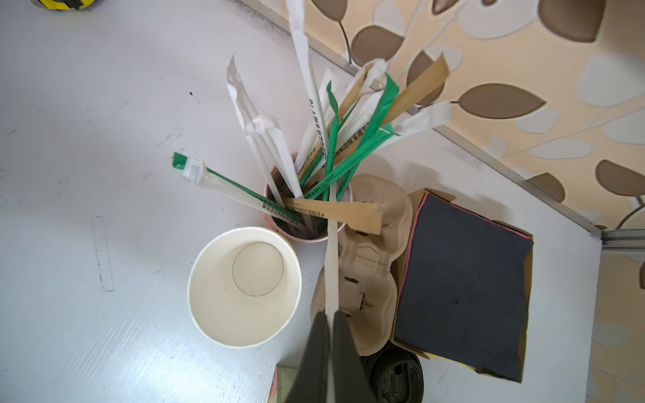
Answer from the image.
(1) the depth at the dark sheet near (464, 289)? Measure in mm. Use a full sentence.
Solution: From the viewpoint of this photo, the dark sheet near (464, 289) is 331 mm away.
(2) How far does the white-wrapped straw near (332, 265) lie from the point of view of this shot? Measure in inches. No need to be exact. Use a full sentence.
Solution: From the lens, the white-wrapped straw near (332, 265) is about 4 in away.
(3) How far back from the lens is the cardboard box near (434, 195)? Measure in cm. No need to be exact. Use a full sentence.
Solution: Seen from the camera, the cardboard box near (434, 195) lies at a depth of 35 cm.
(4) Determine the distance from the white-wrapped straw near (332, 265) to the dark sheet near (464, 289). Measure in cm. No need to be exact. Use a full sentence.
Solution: The segment joining the white-wrapped straw near (332, 265) and the dark sheet near (464, 289) has a length of 31 cm.
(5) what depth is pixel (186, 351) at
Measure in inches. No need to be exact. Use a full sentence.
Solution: Relative to the camera, pixel (186, 351) sits at a depth of 11 in.
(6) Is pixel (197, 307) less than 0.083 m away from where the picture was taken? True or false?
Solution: false
